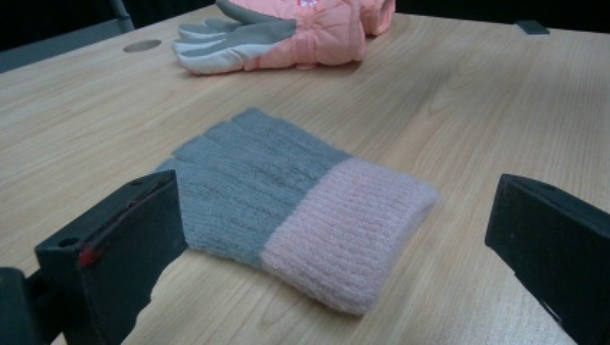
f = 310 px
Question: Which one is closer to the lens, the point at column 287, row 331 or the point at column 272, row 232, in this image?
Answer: point at column 287, row 331

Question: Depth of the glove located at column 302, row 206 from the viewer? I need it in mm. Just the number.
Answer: 152

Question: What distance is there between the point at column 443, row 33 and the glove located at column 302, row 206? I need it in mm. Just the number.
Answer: 319

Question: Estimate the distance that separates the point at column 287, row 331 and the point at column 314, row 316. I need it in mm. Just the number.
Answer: 12

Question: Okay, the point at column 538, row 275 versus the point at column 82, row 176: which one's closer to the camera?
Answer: point at column 538, row 275

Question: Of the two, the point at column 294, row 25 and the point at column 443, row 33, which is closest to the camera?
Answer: point at column 294, row 25

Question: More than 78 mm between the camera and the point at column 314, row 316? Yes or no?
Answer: Yes

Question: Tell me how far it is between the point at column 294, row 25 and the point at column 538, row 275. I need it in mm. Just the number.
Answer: 290

